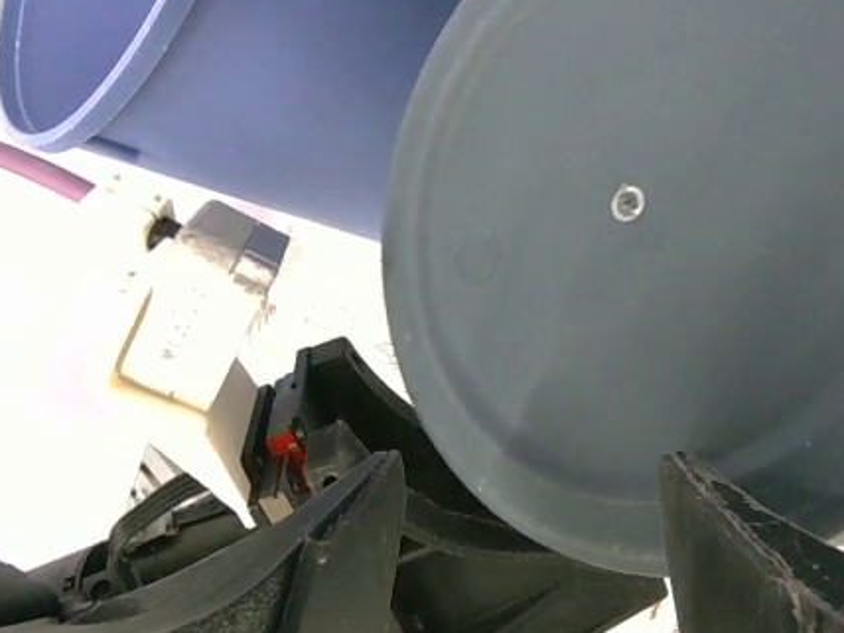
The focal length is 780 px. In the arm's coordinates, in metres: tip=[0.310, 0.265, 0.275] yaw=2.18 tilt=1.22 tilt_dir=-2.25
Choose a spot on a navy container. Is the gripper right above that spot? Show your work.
Navy container: pixel (219, 36)
Going straight down, the gripper lands at: (598, 473)
Error right in the picture ≈ -0.169 m
Error up in the picture ≈ 0.185 m
Picture right, in the arm's axes = (cos(yaw), sin(yaw)) = (cos(2.18), sin(2.18)) = (-0.572, 0.820)
Picture up, in the arm's axes = (-sin(yaw), cos(yaw)) = (-0.820, -0.572)
Move = error right * picture right + error up * picture up = -0.169 * (-0.572, 0.820) + 0.185 * (-0.820, -0.572) = (-0.055, -0.244) m
New position = tip + move = (0.310, 0.265) + (-0.055, -0.244) = (0.255, 0.021) m
Length of the move = sqrt((-0.055)^2 + (-0.244)^2) = 0.250 m
Lined up (within 0.02 m)? 0.250 >= 0.02, so no
